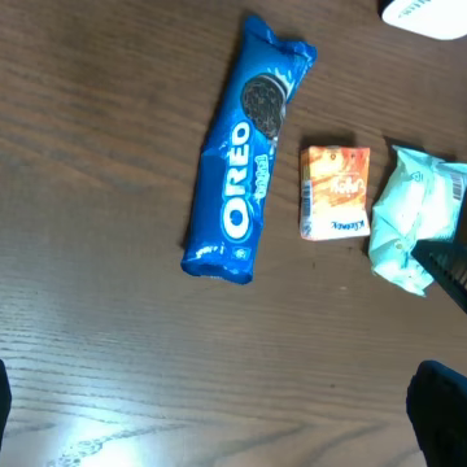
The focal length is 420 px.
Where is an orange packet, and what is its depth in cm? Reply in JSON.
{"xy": [335, 166], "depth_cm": 33.1}
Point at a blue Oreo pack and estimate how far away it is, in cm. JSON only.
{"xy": [276, 60], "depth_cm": 31.0}
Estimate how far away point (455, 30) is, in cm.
36.2
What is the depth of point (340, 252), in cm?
37.3
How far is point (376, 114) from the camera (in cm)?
37.1
